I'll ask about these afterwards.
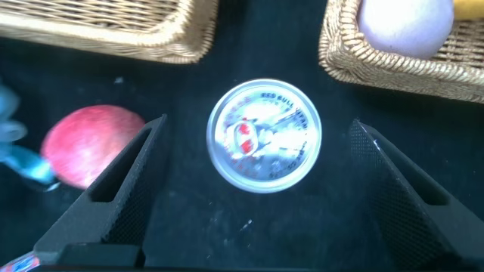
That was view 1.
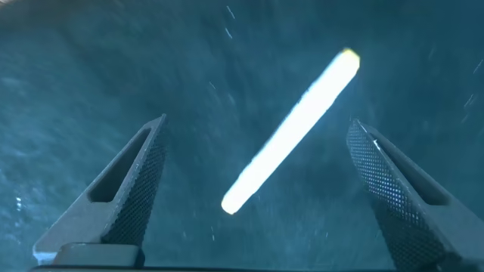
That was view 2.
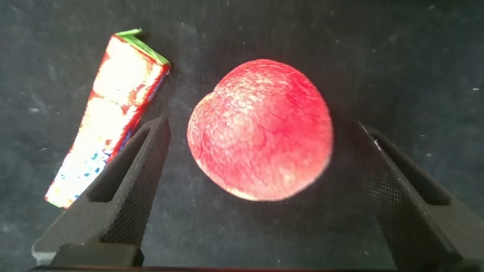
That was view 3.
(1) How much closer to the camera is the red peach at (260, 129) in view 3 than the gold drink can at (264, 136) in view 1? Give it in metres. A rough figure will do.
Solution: 0.04
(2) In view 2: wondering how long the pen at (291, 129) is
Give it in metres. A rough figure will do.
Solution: 0.15
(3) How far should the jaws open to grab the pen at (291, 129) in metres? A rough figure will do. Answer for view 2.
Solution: 0.02
